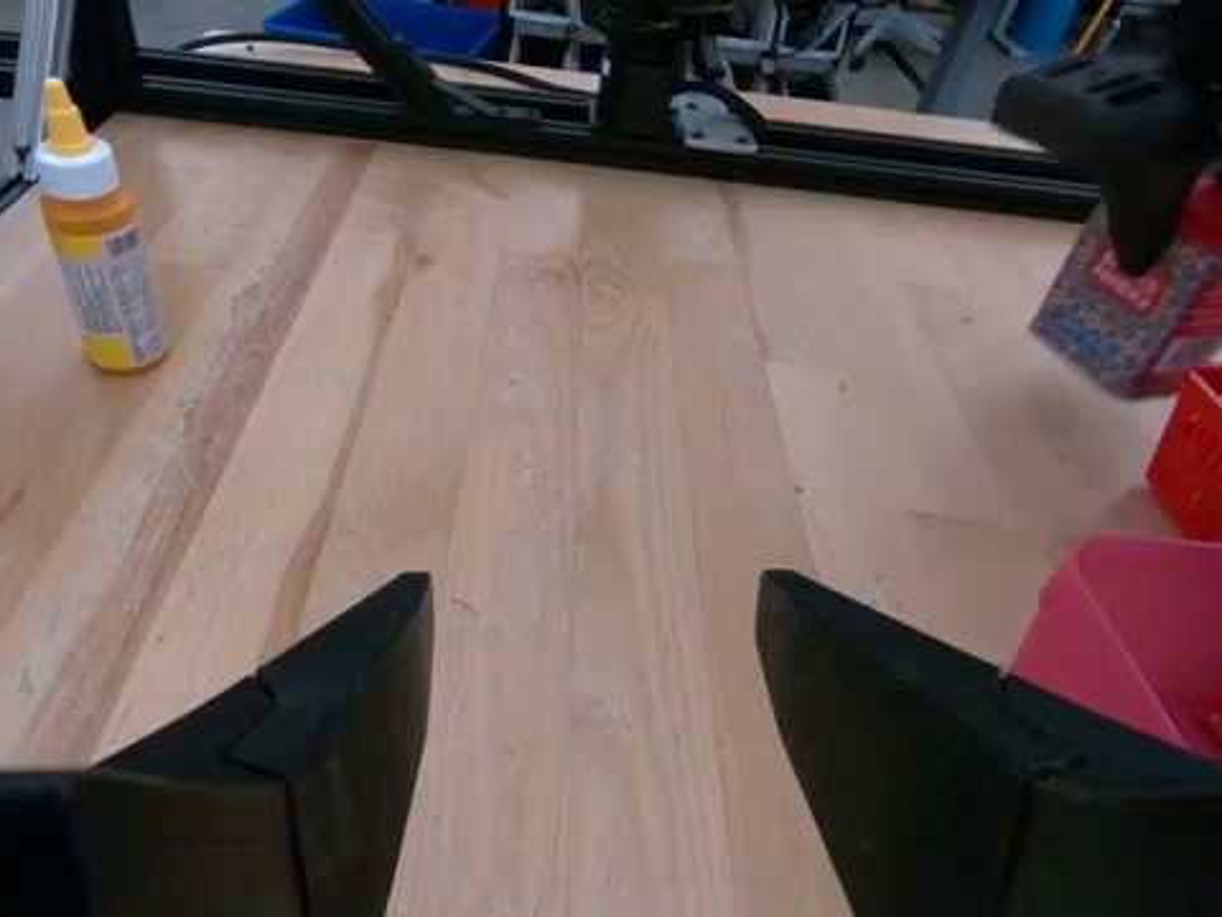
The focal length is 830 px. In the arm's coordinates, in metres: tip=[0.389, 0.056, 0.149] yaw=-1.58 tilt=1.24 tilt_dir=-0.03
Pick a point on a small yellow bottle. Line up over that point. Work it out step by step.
Small yellow bottle: at (87, 207)
Spot straight below the gripper: below the image
Offset right in the image: about -0.172 m
Offset up in the image: about 0.231 m
Image right, in the arm's axes = (cos(yaw), sin(yaw)) = (cos(-1.58), sin(-1.58)) = (-0.009, -1.000)
Image up, in the arm's axes = (-sin(yaw), cos(yaw)) = (1.000, -0.009)
Move = offset right * image right + offset up * image up = -0.172 * (-0.009, -1.000) + 0.231 * (1.000, -0.009) = (0.233, 0.170) m
Goal = tip + move = (0.389, 0.056) + (0.233, 0.170) = (0.622, 0.226) m
Length of the move = sqrt(0.233^2 + 0.170^2) = 0.288 m
Already lined up (within 0.02 m)? 0.288 >= 0.02, so no
